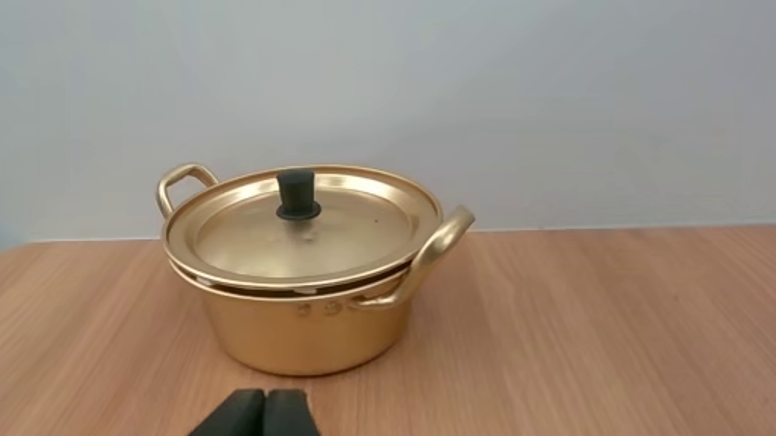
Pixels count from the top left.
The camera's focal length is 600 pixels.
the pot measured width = 13.7 cm
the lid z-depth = 34.5 cm
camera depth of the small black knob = 34.7 cm
